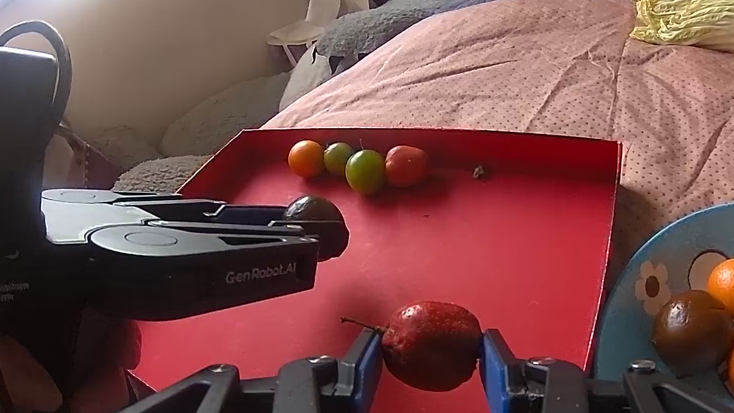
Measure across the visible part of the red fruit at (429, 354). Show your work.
Actual size: about 2.7 cm
Edge pixels: (425, 390), (436, 301)
Size in pixels = sqrt((436 - 425)^2 + (390 - 301)^2) = 90 px
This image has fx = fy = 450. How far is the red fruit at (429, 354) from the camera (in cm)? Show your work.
Distance from the camera = focal length * actual size / size in pixels = 450 * 2.7 / 90 = 13.5 cm
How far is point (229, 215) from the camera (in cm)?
21.5
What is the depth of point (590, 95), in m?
0.35
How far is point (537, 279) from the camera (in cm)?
24.2
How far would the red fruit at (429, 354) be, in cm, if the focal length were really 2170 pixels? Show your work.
Distance from the camera = focal length * actual size / size in pixels = 2170 * 2.7 / 90 = 65.1 cm
